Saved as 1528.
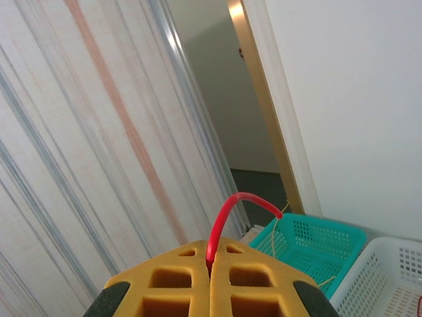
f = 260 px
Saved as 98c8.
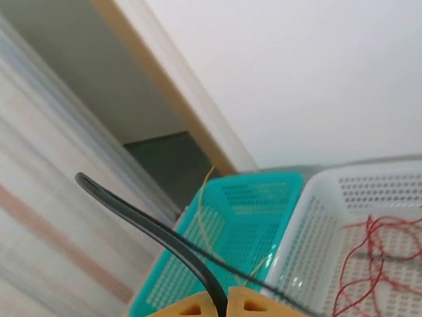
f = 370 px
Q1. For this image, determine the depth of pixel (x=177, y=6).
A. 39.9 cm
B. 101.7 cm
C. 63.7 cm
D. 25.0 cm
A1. C

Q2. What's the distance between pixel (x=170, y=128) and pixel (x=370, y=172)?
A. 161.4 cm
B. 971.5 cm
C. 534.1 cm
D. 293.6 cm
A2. D

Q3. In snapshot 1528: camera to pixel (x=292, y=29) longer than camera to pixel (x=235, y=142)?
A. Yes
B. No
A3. B

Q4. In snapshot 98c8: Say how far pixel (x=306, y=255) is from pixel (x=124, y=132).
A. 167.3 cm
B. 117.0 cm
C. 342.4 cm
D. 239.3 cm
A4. C

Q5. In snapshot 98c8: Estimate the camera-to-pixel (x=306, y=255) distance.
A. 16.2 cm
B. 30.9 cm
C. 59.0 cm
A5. C

